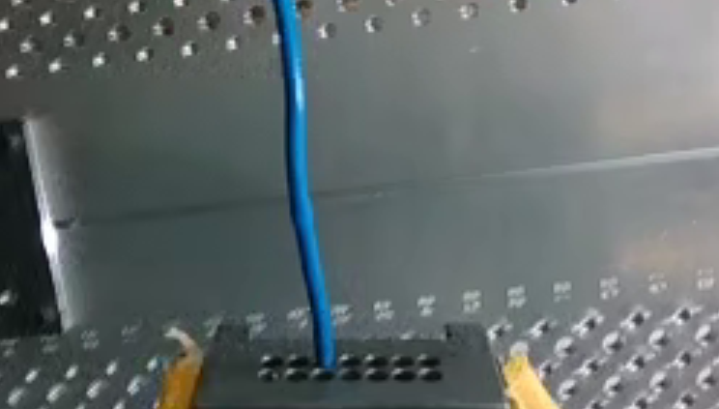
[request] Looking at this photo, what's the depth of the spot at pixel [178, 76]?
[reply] 15.2 inches
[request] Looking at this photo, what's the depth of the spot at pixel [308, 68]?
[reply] 15.0 inches
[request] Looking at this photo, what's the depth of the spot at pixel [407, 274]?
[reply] 15.4 inches
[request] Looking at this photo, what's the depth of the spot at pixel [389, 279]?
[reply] 15.5 inches
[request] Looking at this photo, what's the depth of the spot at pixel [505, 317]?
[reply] 15.4 inches
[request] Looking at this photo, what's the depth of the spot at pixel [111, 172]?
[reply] 15.5 inches
